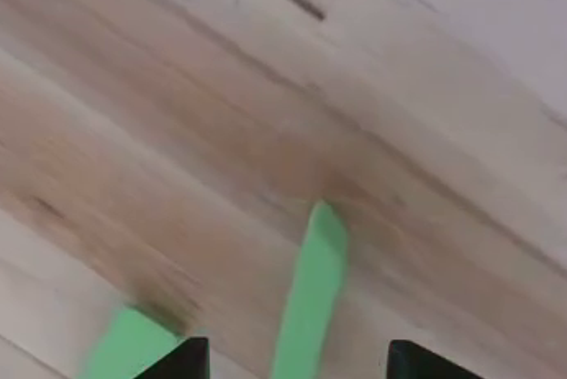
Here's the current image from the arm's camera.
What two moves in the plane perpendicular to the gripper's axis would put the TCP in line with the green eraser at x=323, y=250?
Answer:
0.3in right, then 0.5in up
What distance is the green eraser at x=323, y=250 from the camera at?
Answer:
5.3in
